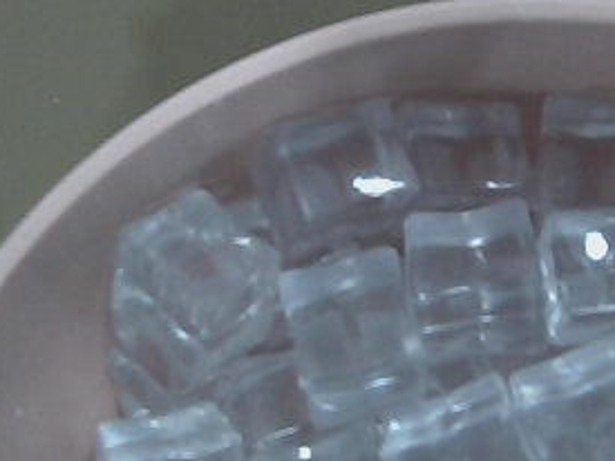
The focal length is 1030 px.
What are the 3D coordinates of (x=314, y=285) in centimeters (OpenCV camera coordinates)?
(0.1, 1.0, 18.9)

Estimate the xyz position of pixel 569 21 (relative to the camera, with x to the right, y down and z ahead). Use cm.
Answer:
(3.6, -2.9, 13.9)

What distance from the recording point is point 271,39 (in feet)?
0.794

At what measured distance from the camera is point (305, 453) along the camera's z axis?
0.191 meters

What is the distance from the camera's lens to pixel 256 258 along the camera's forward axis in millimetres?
189

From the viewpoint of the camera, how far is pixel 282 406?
19.1cm

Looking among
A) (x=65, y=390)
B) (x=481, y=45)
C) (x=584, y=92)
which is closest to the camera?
(x=481, y=45)

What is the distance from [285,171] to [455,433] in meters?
0.057

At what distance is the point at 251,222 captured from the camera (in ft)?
0.618

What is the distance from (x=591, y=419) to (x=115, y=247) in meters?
0.091

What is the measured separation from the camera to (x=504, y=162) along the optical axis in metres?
0.188

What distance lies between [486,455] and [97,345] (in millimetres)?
74

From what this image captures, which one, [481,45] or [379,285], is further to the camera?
[379,285]

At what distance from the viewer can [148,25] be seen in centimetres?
24.5

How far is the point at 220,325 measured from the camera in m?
0.190

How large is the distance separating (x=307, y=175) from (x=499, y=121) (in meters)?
0.036

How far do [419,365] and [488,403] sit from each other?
0.014 metres

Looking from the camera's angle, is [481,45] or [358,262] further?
[358,262]

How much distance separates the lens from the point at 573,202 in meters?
0.187

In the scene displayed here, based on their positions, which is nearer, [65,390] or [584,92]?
[584,92]

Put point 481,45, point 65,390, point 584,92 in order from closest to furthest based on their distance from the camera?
point 481,45 → point 584,92 → point 65,390

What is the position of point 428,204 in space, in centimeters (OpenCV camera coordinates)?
(2.2, -0.5, 19.0)
